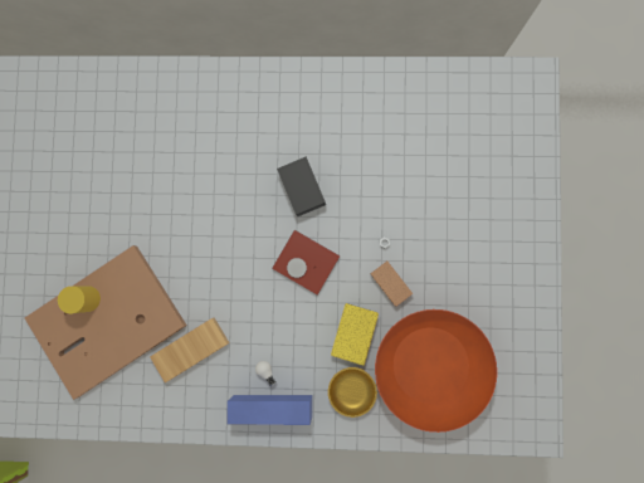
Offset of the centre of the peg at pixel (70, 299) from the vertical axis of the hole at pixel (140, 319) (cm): 9.5
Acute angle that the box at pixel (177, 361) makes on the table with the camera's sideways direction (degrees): 32
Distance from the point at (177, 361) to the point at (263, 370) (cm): 14.1
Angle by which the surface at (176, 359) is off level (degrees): 0
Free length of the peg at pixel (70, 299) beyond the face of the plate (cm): 5.7
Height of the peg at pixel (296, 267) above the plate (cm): 0.7
